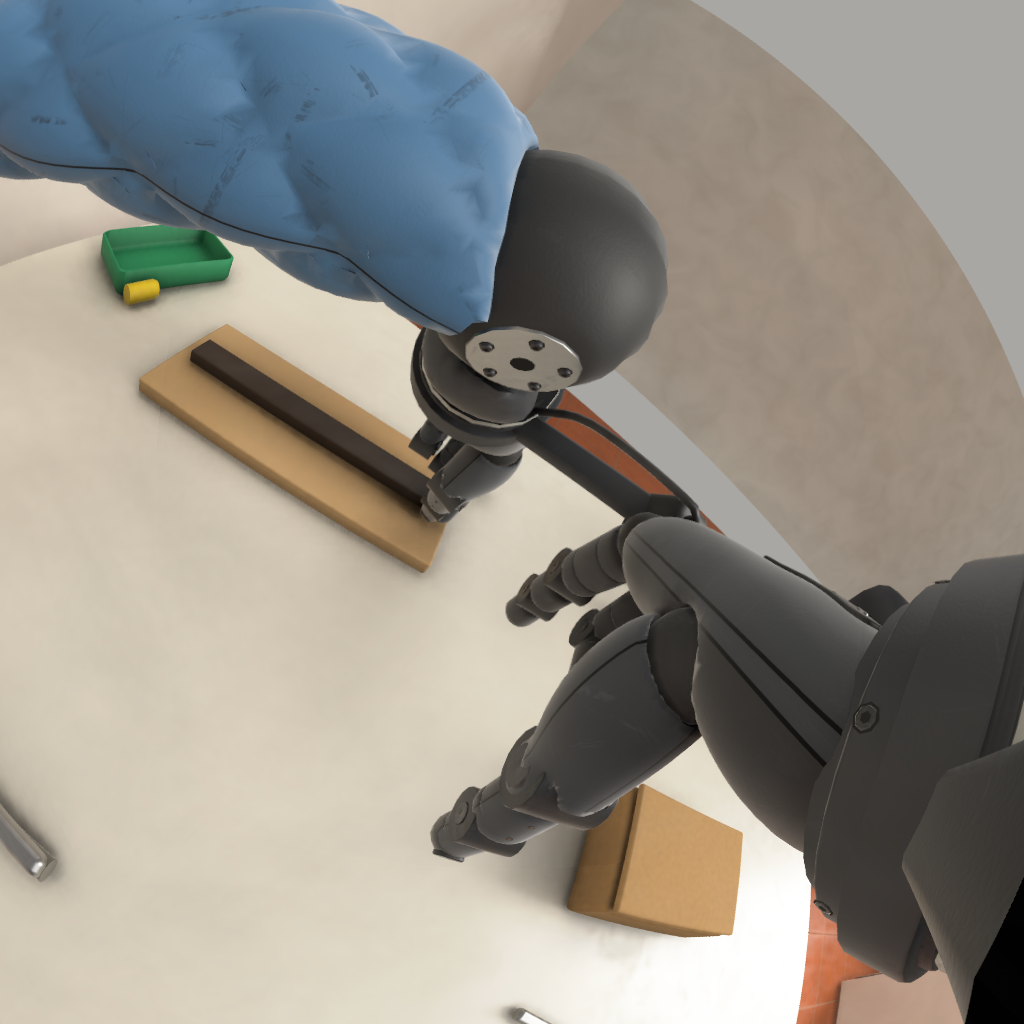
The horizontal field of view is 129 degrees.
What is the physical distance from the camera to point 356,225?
0.235 ft

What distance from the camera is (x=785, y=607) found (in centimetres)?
6.4

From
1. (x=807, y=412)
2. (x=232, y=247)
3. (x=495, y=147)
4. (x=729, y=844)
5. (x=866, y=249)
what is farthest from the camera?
(x=807, y=412)

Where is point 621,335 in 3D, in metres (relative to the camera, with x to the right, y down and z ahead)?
(0.027, -0.043, 0.103)

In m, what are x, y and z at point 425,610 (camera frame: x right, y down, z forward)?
(-0.059, 0.067, 0.299)

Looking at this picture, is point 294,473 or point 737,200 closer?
point 294,473

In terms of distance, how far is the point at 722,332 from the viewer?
3.15m

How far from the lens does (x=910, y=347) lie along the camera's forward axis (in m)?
2.57

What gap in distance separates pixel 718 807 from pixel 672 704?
0.39 m

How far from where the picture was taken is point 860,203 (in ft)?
7.08

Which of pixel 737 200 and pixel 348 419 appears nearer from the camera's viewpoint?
pixel 348 419

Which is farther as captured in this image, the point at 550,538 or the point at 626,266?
the point at 550,538

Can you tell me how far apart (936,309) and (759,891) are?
4327mm

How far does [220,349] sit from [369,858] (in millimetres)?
357

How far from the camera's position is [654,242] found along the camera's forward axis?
0.10 meters

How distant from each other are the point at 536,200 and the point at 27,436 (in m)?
0.33

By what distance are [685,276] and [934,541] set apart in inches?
147.08

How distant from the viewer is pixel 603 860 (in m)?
0.22

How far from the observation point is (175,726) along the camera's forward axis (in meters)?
0.16

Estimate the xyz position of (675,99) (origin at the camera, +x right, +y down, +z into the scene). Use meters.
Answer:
(1.212, -3.057, 2.227)

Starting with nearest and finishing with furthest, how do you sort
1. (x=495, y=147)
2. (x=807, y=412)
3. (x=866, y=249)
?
(x=495, y=147) < (x=866, y=249) < (x=807, y=412)

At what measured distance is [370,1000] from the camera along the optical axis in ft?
0.40

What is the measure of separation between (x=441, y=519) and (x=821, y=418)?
158.50 inches
